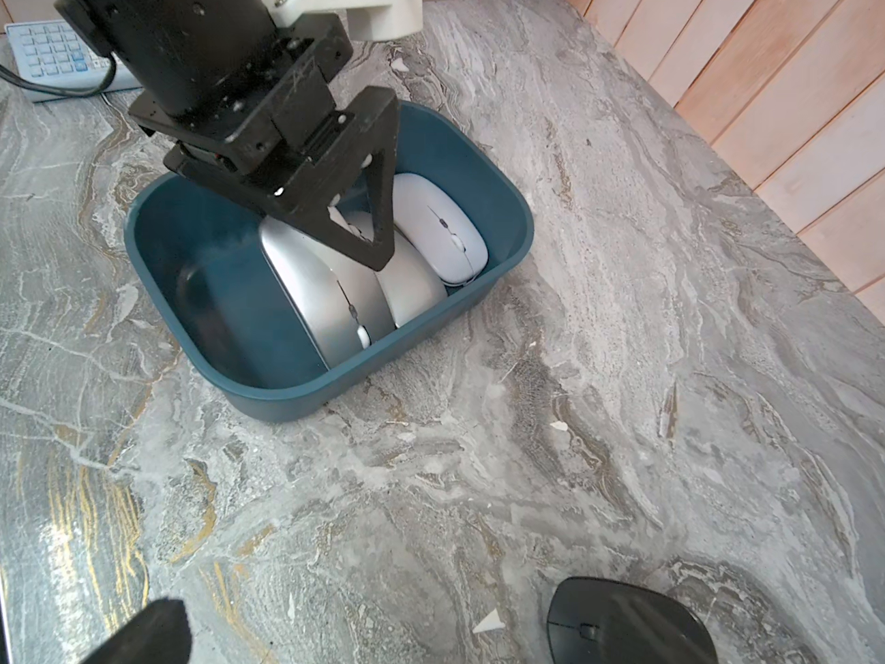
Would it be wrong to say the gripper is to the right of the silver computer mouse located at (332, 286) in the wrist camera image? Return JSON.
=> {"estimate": "no"}
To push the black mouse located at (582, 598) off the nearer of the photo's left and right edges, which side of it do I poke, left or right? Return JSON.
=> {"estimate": "left"}
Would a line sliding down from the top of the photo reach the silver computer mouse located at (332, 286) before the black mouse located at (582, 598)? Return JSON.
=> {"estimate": "yes"}
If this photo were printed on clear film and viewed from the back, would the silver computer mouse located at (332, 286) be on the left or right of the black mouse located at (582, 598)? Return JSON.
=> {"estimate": "right"}
